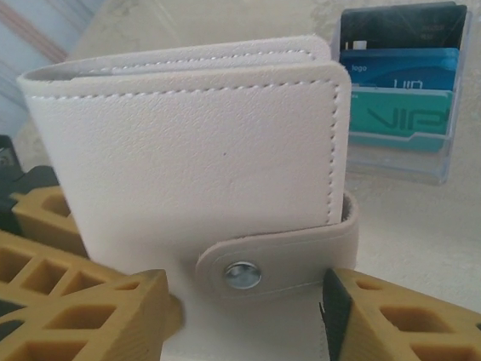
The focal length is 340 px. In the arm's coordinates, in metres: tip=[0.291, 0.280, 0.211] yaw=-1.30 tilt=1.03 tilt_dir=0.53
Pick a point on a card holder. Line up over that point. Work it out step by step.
Card holder: at (206, 175)
Spot straight below the gripper: (248, 284)
Gap right in the picture: about 0.001 m
Gap up in the picture: about 0.020 m
Picture right, in the arm's axes = (cos(yaw), sin(yaw)) = (cos(-1.30), sin(-1.30)) = (0.267, -0.964)
Picture up, in the arm's axes = (-sin(yaw), cos(yaw)) = (0.964, 0.267)
Move = gap right * picture right + gap up * picture up = 0.001 * (0.267, -0.964) + 0.020 * (0.964, 0.267) = (0.020, 0.004) m
Target = tip + move = (0.291, 0.280) + (0.020, 0.004) = (0.311, 0.284) m
Distance to move = sqrt(0.020^2 + 0.004^2) = 0.02040 m
Lined up before moving (within 0.02 m)? 0.02040 >= 0.02, so no
